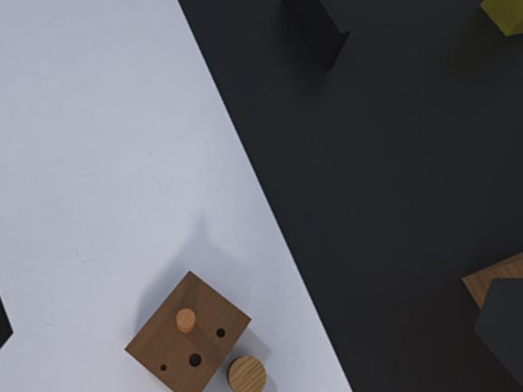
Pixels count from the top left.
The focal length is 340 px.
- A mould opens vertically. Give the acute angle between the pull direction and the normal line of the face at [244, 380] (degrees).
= 0
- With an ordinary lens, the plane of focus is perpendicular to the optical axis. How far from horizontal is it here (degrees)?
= 29
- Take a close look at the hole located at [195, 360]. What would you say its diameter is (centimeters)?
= 1.4
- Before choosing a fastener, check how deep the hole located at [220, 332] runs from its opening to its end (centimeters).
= 1.9
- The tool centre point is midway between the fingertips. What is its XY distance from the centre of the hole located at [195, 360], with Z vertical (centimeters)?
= 1.0
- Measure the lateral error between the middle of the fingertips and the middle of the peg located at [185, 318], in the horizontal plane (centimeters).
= 3.1
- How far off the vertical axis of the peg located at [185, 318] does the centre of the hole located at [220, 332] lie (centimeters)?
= 4.2
